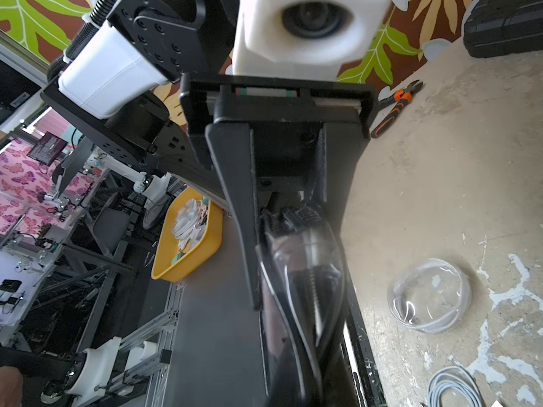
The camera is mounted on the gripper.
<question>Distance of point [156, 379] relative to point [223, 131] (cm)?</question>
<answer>79.2</answer>
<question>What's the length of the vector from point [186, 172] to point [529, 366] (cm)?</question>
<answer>49.7</answer>
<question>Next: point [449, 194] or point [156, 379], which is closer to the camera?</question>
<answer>point [449, 194]</answer>
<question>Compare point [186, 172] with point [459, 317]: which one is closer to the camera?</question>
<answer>point [459, 317]</answer>
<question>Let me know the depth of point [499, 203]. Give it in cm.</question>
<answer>33.0</answer>
